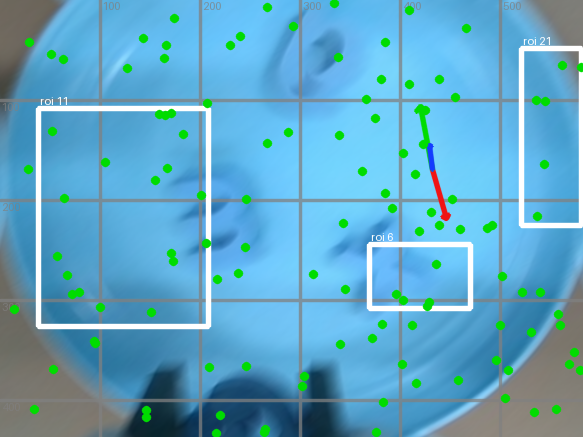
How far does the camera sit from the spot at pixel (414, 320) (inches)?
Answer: about 9.3 inches
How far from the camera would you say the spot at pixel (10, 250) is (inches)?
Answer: about 8.0 inches
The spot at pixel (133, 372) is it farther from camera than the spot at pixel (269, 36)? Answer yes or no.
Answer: yes
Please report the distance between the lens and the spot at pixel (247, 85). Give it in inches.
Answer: about 8.1 inches
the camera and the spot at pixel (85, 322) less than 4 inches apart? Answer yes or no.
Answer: no
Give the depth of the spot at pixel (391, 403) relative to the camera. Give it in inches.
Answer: about 9.4 inches
